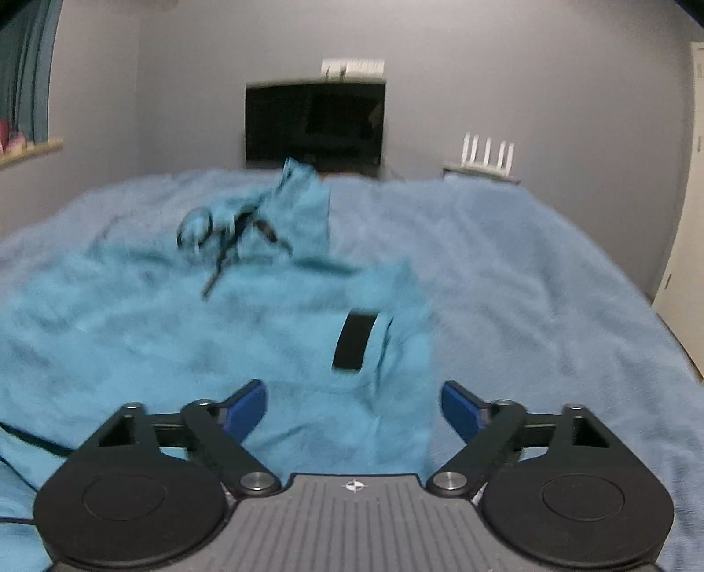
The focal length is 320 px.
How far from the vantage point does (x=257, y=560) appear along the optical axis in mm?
36

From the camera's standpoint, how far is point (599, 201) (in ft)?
4.67

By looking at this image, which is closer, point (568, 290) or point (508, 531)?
point (508, 531)

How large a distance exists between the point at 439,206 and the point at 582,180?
1.43 meters

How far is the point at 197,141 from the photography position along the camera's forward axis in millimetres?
1742

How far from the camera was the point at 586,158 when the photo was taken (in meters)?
1.34

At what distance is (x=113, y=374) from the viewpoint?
0.26 metres

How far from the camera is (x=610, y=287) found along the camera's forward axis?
15.58 inches

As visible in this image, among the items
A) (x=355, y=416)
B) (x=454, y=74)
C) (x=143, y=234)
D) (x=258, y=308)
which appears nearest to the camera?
(x=355, y=416)

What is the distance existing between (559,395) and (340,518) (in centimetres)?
29.0

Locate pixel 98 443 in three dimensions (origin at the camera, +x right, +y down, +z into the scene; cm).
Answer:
(-6.7, 3.6, 6.2)

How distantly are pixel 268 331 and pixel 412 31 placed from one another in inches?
70.86

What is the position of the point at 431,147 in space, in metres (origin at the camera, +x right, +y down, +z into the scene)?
(0.406, -0.832, 1.536)

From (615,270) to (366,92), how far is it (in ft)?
4.62

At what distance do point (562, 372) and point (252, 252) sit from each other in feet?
1.36

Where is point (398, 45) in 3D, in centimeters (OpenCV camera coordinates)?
(24.1, -138.9, 131.8)

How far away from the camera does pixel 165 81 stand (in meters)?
1.57

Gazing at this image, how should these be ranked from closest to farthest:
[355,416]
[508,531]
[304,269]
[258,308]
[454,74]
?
[508,531] < [355,416] < [258,308] < [304,269] < [454,74]

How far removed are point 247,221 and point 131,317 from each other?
0.23m

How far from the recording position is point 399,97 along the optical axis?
145.5 cm

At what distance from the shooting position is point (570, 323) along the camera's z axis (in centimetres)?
35.3

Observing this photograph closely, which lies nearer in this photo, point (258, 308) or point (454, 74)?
point (258, 308)

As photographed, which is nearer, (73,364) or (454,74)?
(73,364)
